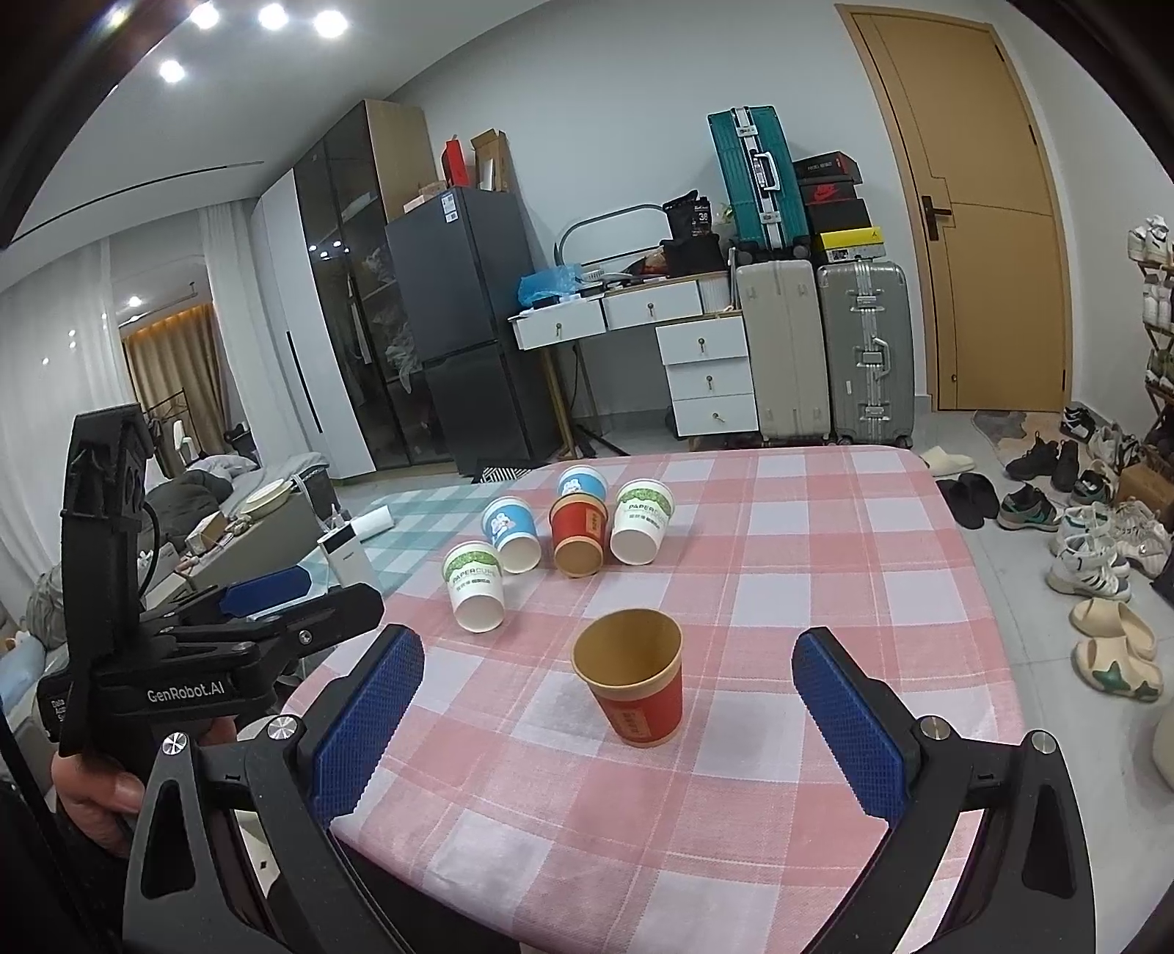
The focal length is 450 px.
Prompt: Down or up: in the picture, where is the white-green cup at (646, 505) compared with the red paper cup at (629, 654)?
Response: Up.

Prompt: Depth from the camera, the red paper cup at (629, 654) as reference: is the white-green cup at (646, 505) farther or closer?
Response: Farther.

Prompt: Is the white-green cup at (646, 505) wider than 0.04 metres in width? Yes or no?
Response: Yes.

